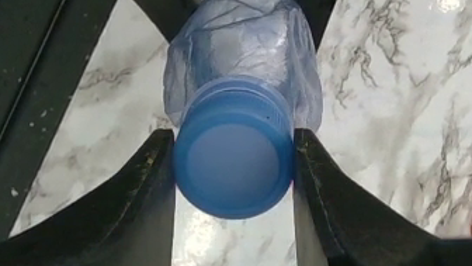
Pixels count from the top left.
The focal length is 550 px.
If the photo is revealed on screen with a downward wipe, which of the blue cap at [235, 137] or the bottle at [242, 85] shows up first?
The bottle.

If this image loads line by line from the bottom up, which of the blue cap at [235, 137] or the bottle at [242, 85] appears on screen first?
The blue cap.

